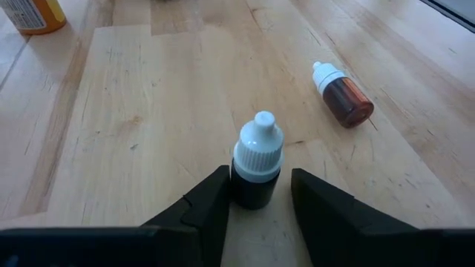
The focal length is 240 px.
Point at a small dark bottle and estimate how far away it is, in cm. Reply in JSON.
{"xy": [352, 107], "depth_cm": 12.2}
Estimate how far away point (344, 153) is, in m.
0.12
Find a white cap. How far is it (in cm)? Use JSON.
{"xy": [257, 147], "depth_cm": 7.9}
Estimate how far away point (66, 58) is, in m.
0.16
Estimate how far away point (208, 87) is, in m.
0.15
